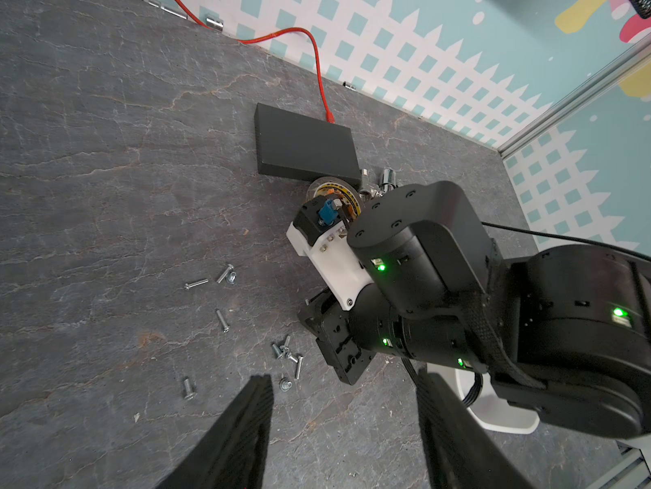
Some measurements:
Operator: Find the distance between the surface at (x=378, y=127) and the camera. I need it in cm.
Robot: Approx. 54.9 centimetres.
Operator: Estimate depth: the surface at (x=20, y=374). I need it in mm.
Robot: Approx. 223 millimetres.
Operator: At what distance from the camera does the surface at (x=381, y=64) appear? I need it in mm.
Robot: Approx. 564 millimetres.
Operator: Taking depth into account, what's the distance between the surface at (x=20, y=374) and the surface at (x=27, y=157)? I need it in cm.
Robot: Approx. 18.6 centimetres.
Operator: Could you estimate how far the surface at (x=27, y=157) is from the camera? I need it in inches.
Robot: Approx. 10.8 inches.
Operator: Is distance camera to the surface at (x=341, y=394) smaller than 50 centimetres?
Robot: Yes.
